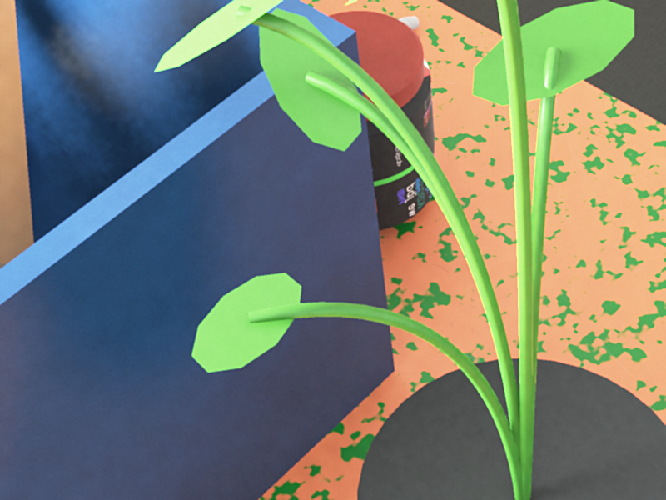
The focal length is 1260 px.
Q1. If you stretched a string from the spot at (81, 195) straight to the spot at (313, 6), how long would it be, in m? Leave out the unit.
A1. 0.205

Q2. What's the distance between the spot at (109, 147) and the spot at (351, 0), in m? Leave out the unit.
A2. 0.469

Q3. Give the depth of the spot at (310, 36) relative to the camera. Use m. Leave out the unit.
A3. 0.319

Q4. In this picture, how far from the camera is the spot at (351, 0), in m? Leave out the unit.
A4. 0.240

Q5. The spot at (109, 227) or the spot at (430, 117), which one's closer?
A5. spot at (109, 227)

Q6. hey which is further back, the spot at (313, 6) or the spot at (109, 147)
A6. spot at (313, 6)

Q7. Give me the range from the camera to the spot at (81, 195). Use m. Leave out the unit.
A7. 0.725

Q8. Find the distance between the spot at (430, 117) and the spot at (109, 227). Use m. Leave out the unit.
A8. 0.277

